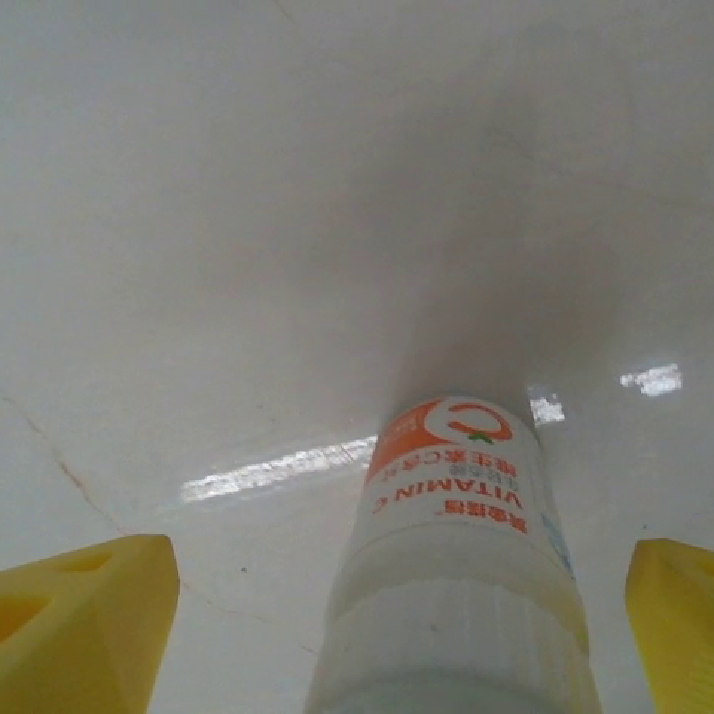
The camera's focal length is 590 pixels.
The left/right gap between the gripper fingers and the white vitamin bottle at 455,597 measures 0.7 centimetres to the right.
